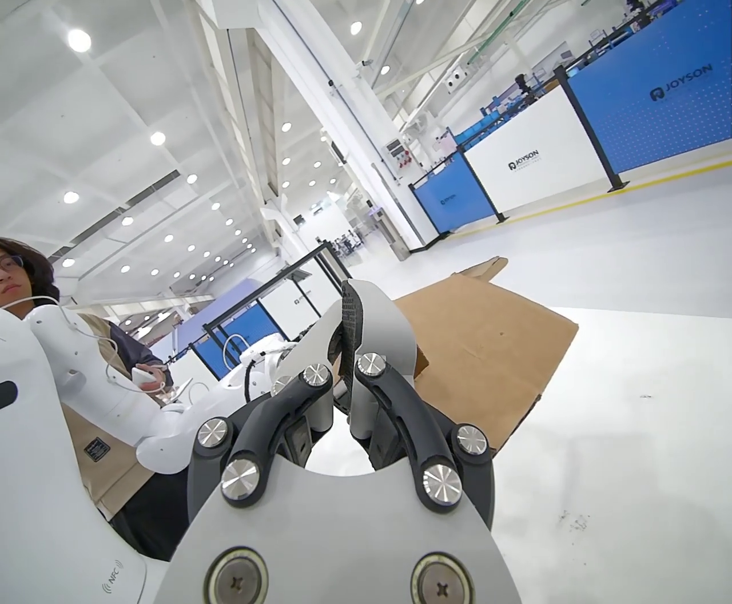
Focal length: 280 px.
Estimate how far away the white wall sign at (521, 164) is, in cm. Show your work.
Real size ≈ 101.2 cm
Opposite edges: (483, 185), (584, 131)
Apparent size = √((584 − 483)² + (185 − 131)²) = 115 px
Distance = focal length × real size / apparent size = 280 × 101.2 / 115 = 246.4 cm
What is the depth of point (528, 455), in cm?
32.6
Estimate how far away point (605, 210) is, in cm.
203.7
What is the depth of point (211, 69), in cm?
315.6
